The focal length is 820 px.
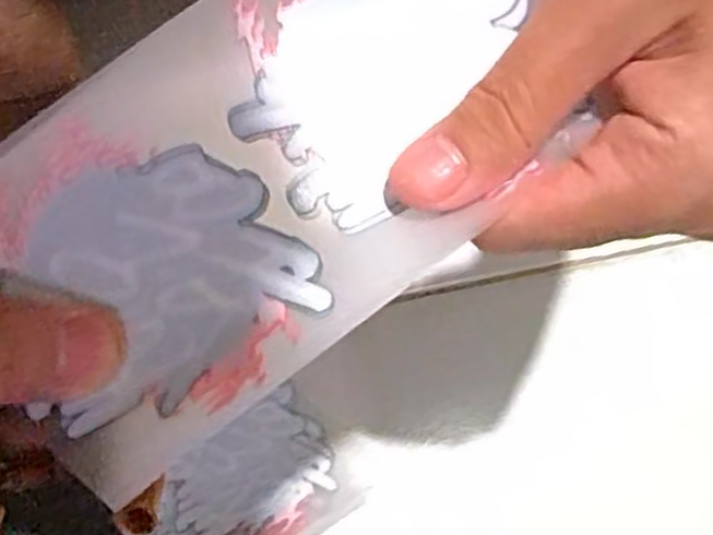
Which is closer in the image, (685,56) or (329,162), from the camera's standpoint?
(685,56)

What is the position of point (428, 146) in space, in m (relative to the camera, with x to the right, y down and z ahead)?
(0.017, -0.029, 0.196)

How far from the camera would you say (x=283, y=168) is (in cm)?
20.6

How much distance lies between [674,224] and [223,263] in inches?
4.00

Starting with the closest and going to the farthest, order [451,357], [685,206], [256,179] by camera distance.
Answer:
[685,206]
[256,179]
[451,357]

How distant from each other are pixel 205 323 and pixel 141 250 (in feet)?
0.08

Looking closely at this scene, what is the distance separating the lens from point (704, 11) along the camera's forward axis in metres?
0.18

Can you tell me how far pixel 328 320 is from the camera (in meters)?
0.19

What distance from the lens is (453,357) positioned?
0.45 m

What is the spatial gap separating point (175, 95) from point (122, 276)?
0.05 metres

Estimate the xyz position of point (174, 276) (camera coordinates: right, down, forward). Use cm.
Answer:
(-4.6, 0.2, 20.1)

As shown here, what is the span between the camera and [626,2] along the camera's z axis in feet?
0.60

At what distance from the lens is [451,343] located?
44.8cm

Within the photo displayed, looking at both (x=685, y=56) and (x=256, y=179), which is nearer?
(x=685, y=56)

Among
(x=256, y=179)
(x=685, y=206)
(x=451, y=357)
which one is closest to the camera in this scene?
(x=685, y=206)

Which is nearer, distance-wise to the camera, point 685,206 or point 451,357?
point 685,206

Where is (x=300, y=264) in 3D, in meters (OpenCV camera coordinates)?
(-0.014, -0.001, 0.200)

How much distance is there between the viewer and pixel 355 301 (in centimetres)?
19.4

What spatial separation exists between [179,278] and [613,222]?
3.99 inches

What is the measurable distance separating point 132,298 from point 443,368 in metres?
0.27

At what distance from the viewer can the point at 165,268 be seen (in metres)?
0.20

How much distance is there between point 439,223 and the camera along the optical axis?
20.0cm

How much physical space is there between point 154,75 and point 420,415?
0.27m
